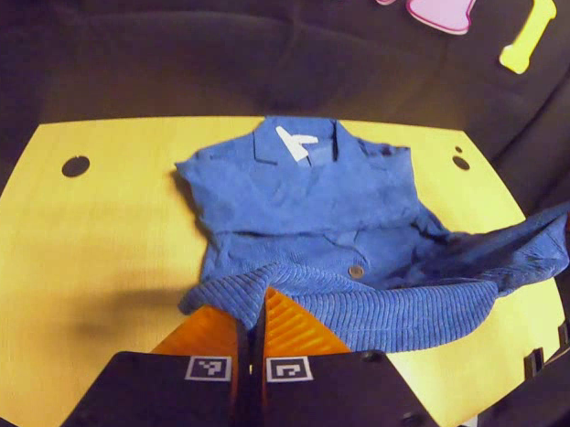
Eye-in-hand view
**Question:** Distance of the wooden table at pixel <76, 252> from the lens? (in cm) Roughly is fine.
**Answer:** Around 33 cm.

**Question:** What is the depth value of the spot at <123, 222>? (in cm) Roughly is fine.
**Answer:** Around 38 cm.

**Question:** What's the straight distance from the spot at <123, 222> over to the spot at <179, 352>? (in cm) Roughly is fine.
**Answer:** Around 35 cm.

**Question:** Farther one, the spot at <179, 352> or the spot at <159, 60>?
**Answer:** The spot at <159, 60>.

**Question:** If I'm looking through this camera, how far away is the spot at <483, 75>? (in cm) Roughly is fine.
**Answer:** Around 50 cm.

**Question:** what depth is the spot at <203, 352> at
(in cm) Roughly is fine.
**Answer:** Around 9 cm.

